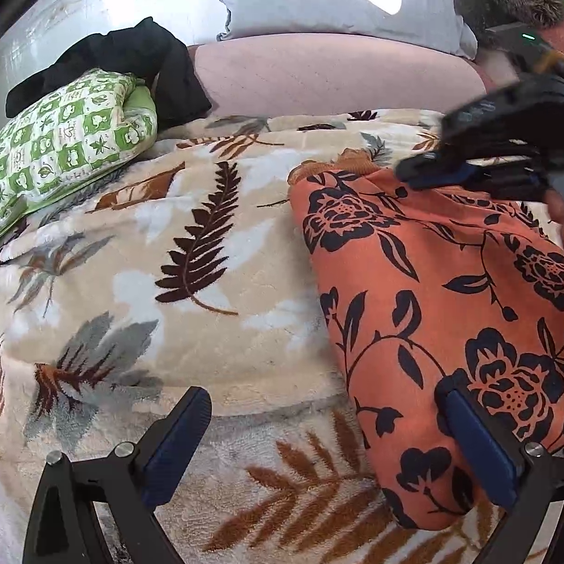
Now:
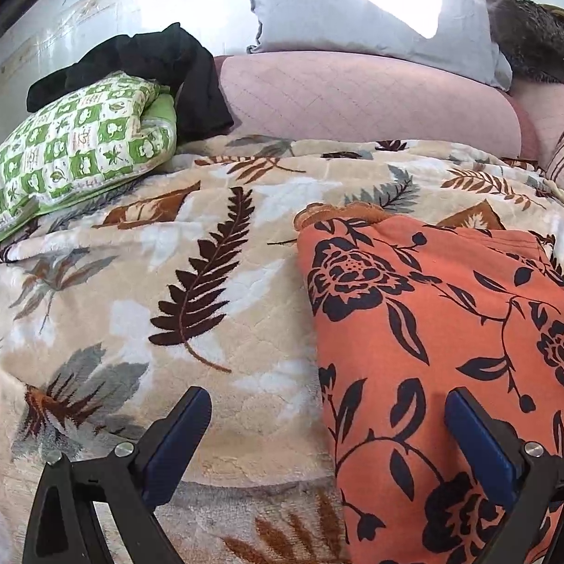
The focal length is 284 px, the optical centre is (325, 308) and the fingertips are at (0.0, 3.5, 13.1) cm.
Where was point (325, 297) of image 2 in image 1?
[321, 235]
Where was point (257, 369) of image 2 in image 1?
[262, 309]
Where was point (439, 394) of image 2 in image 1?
[430, 303]
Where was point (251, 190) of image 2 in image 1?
[236, 163]
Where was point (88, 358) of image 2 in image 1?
[97, 327]
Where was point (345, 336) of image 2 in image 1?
[343, 262]
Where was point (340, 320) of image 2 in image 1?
[337, 250]
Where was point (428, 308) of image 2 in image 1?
[414, 237]
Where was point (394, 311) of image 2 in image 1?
[385, 239]
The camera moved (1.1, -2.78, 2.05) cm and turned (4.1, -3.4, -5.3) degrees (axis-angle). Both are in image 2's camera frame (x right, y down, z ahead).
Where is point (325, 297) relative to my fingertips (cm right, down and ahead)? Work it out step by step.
Same point in image 1: (321, 235)
Lens distortion: too large to triangulate
Depth ≈ 16.7 cm
Right of the camera = (x - centre x) · depth / focal length = (325 - 325) · 16.7 / 284 = 0.0 cm
Down from the camera = (y - centre y) · depth / focal length = (297 - 308) · 16.7 / 284 = -0.6 cm
From the fingertips = (right, down, depth) - fingertips = (0.0, -0.6, 16.7) - (0.0, 3.5, 13.1) = (0.0, -4.1, 3.6) cm
Is that point where the fingertips would close? no
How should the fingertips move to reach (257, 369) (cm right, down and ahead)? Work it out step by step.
Same point in image 1: (262, 309)
Lens distortion: small
Corrected for the turn = (262, 309) rotated by (-4.1, 3.4, 5.3) degrees = (279, 324)
Parallax in y = 324 - 369 = -45 px
Pixels from centre = 324 - 308 = 16 px
Depth = (focal length · move down - pixels from centre · move ahead) / parallax = (284 · (-2.78) - 16 · 2.05) / (-45) = (-789.52 - 32.8) / (-45) = -822.32 / (-45) = 18.3 cm
Right of the camera = (x - centre x) · depth / focal length = (257 - 325) · 18.3 / 284 = -4.4 cm
Down from the camera = (y - centre y) · depth / focal length = (369 - 308) · 18.3 / 284 = 3.9 cm
From the fingertips = (right, down, depth) - fingertips = (-4.4, 3.9, 18.3) - (0.0, 3.5, 13.1) = (-4.4, 0.4, 5.2) cm
Is that point where the fingertips would close? no
